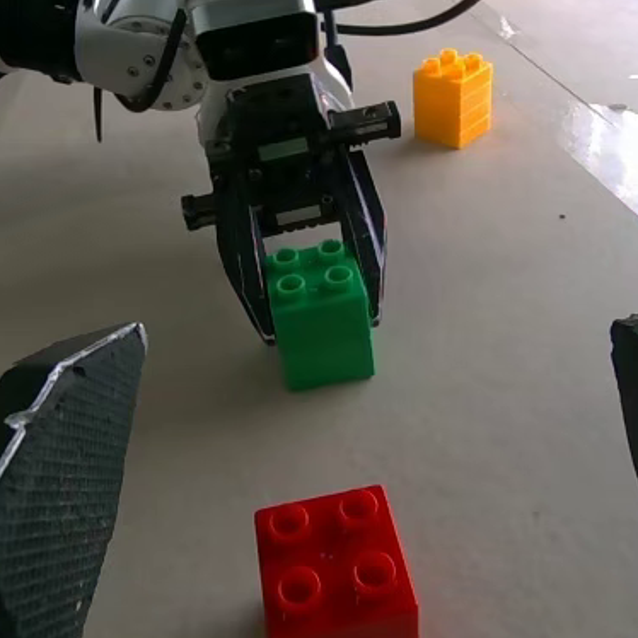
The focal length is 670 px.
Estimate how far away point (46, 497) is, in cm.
6.9
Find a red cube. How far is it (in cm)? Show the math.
Location: (342, 614)
Opposite edges: (262, 595), (410, 579)
Size in pixels = √((410 − 262)² + (595 − 579)²) = 149 px
Physical size ≈ 3.1 cm
Distance from the camera = focal length × physical size ÷ size in pixels = 670 × 3.1 ÷ 149 = 13.9 cm
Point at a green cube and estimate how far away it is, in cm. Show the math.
Location: (316, 284)
Opposite edges: (309, 249), (334, 383)
Size in pixels = √((334 − 309)² + (383 − 249)²) = 136 px
Physical size ≈ 4.7 cm
Distance from the camera = focal length × physical size ÷ size in pixels = 670 × 4.7 ÷ 136 = 23.2 cm
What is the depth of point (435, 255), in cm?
28.2
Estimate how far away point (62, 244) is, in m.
0.317
